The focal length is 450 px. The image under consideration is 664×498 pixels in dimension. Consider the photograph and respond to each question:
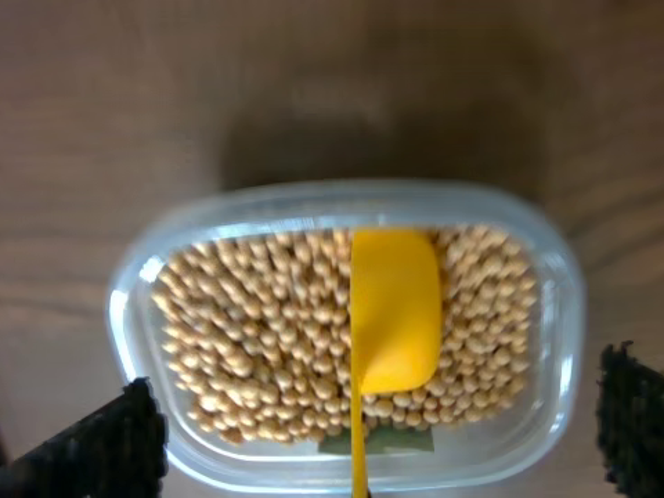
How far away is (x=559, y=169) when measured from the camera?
19.6cm

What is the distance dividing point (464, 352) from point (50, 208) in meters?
0.206

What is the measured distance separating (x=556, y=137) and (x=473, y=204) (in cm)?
8.4

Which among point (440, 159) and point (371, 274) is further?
point (440, 159)

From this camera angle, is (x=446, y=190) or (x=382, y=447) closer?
(x=446, y=190)

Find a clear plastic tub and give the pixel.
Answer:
(555, 299)

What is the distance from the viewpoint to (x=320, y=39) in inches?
7.36

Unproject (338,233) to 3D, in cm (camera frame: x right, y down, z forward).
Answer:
(0.3, -0.6, 15.8)

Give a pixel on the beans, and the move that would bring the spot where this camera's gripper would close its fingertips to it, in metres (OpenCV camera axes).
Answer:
[244,332], offset (-0.039, -0.003, 0.076)

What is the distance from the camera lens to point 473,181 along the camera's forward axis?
0.202 m

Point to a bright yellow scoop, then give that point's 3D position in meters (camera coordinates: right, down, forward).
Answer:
(396,311), at (0.022, 0.021, 0.148)

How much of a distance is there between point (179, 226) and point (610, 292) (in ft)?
0.668

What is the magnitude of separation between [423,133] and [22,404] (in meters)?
0.279

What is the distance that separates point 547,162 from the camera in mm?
196

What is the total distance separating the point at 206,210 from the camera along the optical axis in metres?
0.149

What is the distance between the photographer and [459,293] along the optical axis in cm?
16.3

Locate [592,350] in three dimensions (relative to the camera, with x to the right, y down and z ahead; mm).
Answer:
(140, 54, 229)

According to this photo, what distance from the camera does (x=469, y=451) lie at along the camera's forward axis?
0.576 feet

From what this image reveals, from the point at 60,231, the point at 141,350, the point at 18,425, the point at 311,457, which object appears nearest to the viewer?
the point at 141,350

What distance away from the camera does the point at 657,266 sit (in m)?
0.209
